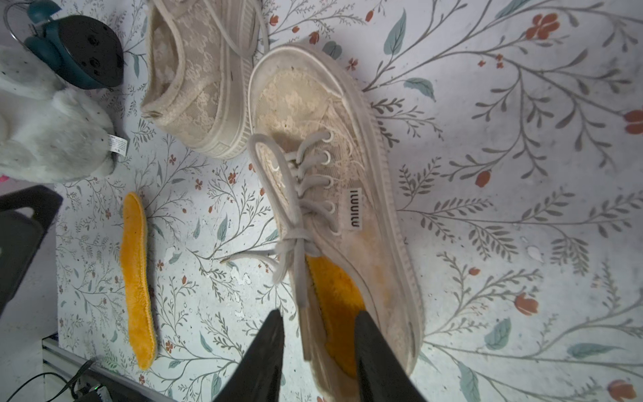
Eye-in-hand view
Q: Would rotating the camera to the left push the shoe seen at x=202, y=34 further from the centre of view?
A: No.
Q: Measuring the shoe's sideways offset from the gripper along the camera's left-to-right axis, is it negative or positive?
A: Negative.
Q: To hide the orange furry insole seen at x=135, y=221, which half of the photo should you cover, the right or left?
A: Left.
